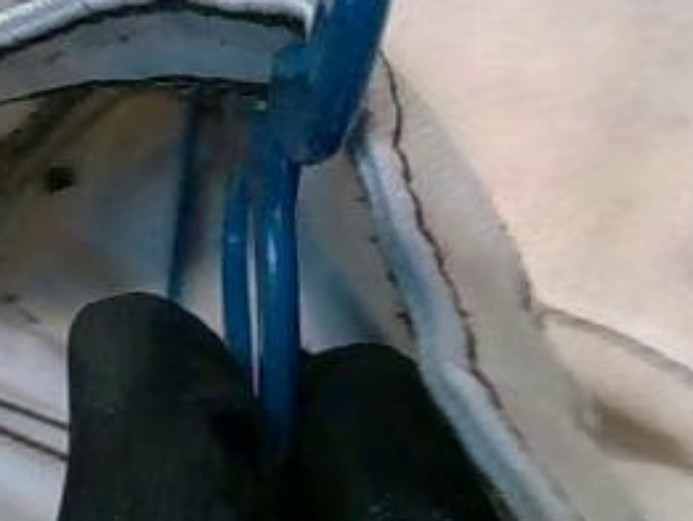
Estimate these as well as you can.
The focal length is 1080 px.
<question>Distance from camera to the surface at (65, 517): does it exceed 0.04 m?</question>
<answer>Yes</answer>
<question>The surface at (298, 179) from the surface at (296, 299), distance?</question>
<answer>0.009 m</answer>
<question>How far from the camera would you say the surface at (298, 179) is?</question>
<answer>0.083 m</answer>
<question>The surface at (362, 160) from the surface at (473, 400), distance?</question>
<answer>0.019 m</answer>
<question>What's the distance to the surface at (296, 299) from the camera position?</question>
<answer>0.083 m</answer>
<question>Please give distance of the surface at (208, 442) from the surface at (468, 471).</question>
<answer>0.017 m</answer>
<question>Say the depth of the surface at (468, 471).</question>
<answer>0.069 m</answer>
